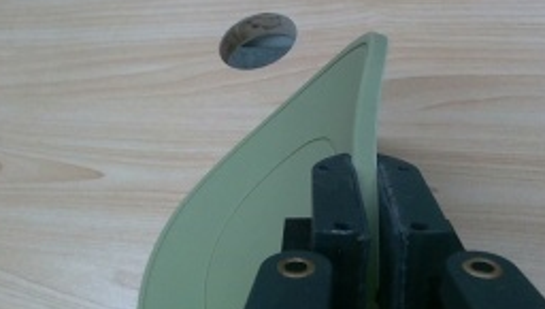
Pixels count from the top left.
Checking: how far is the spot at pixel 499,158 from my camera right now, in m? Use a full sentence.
The spot at pixel 499,158 appears at a camera distance of 0.199 metres.

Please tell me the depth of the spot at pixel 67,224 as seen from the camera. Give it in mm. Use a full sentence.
In this image, the depth of the spot at pixel 67,224 is roughly 249 millimetres.

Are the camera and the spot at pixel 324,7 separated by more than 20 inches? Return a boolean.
false

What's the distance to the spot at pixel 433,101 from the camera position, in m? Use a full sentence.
The spot at pixel 433,101 has a depth from the camera of 0.227 metres.

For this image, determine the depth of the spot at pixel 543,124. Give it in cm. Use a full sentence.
From the viewpoint of this photo, the spot at pixel 543,124 is 20.2 centimetres away.

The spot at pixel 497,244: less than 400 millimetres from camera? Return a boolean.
true

